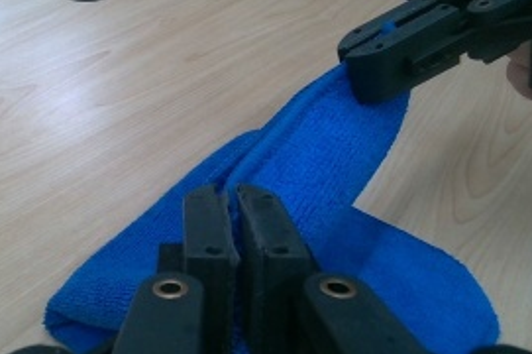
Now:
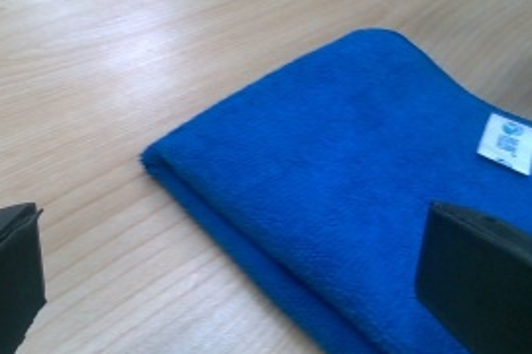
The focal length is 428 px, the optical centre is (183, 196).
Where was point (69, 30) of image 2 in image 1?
out of view
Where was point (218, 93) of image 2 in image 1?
[123, 226]
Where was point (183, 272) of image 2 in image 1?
out of view
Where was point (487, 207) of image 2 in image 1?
hidden
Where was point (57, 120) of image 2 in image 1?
out of view
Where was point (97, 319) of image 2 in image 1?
out of view
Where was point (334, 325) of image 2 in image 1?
out of view
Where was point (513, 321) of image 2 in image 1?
on the gripper
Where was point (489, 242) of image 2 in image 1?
on the gripper
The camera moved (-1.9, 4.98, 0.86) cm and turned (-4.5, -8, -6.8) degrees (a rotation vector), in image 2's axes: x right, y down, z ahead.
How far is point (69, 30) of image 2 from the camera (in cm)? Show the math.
Same point in image 1: out of view, so can't triangulate
Depth by eye: about 25.1 cm
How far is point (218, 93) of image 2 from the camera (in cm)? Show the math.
Same point in image 1: (123, 226)
Lens distortion: small
Corrected for the turn = (123, 226) rotated by (4.5, 8, 6.8) degrees = (182, 189)
Shift in y = 189 - 93 = 96 px
Pixels from centre = 189 - 196 = -7 px
Depth = (focal length * move down - pixels from centre * move ahead) / shift = (428 * 4.98 - (-7) * 0.86) / 96 = (2131.44 - (-6.02)) / 96 = 2137.46 / 96 = 22.3 cm
